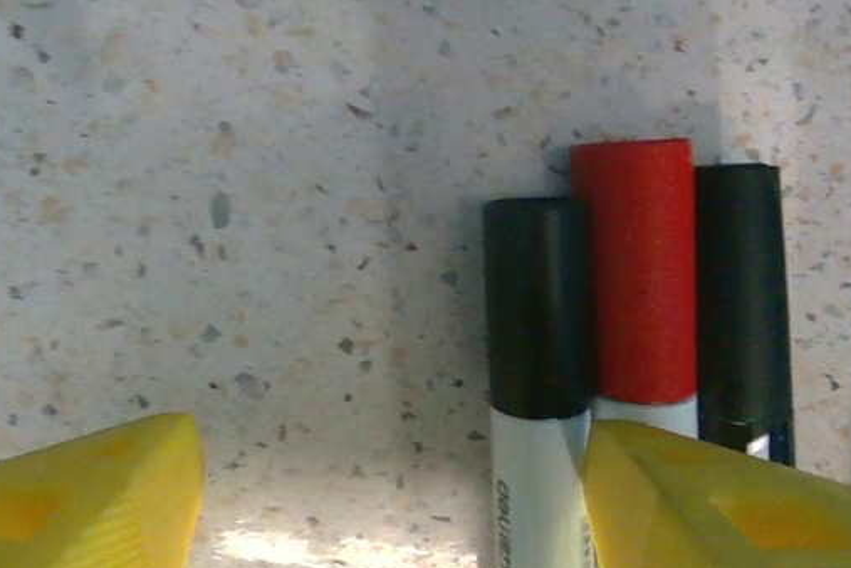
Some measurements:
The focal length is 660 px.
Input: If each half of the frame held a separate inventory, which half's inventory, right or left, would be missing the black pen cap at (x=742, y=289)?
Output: Left.
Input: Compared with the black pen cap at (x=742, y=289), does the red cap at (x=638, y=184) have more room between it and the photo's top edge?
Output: No.
